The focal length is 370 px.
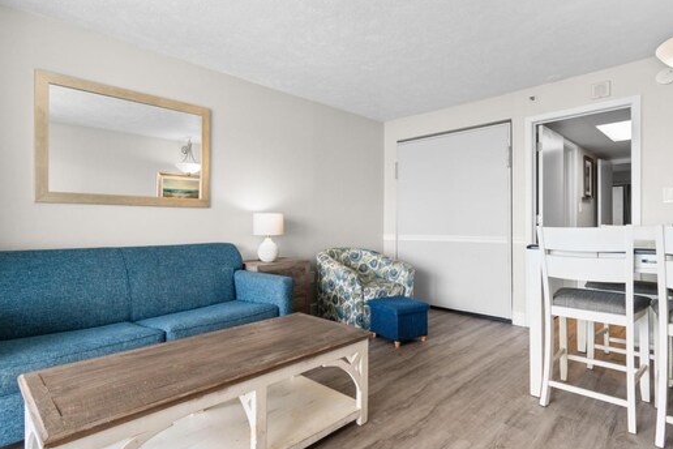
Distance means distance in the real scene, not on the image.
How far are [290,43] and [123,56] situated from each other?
4.13ft

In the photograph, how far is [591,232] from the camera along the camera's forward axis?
2.01 meters

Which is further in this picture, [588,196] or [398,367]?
[588,196]

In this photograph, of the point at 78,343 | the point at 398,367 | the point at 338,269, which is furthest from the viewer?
the point at 338,269

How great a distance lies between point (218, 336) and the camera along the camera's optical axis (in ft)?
6.09

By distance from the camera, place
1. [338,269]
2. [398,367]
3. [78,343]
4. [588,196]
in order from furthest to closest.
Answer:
[588,196]
[338,269]
[398,367]
[78,343]

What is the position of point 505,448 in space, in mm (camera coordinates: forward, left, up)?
(1795, -779, -1038)

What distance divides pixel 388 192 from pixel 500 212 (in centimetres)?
147

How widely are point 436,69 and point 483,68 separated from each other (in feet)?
1.32

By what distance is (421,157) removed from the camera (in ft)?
15.3

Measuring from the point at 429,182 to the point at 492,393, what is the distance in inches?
107

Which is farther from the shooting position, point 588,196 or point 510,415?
point 588,196

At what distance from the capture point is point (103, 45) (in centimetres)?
256

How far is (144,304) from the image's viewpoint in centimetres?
246

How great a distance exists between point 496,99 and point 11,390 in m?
4.51

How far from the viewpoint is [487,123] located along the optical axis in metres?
4.11

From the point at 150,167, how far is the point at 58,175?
0.62m

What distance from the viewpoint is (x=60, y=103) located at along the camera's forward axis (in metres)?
2.38

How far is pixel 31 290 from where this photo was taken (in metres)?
2.04

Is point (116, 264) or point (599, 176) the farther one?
point (599, 176)

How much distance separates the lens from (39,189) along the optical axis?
7.54 ft

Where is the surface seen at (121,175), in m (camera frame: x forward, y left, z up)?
(2.68, 1.62, 0.37)

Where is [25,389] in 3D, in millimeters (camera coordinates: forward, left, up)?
(1234, 1087, -576)
